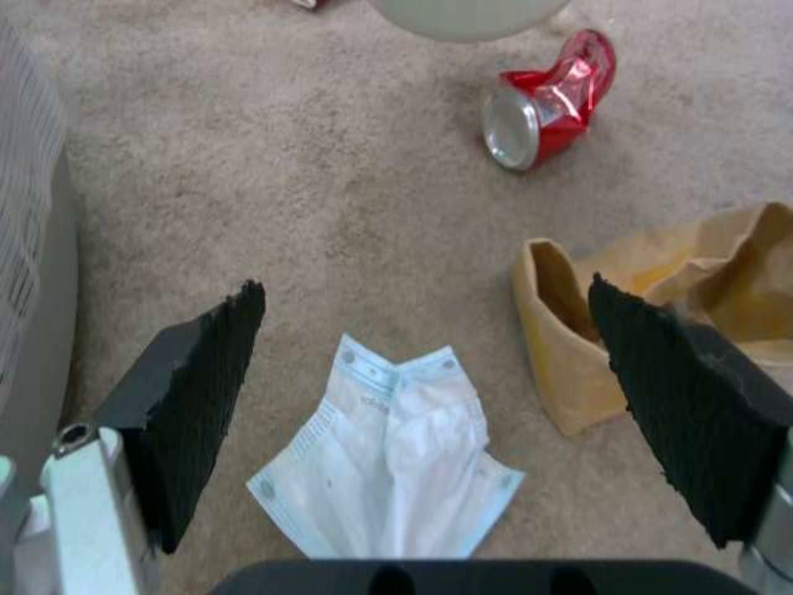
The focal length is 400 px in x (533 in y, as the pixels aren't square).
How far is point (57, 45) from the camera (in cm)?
40.0
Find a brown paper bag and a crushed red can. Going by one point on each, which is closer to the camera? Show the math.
Brown paper bag: at (723, 269), depth ~ 24.2 cm
Crushed red can: at (535, 112), depth ~ 31.6 cm
Comparison: 24.2 < 31.6
Closer to the camera: brown paper bag
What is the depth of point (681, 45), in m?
0.469
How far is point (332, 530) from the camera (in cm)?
18.6
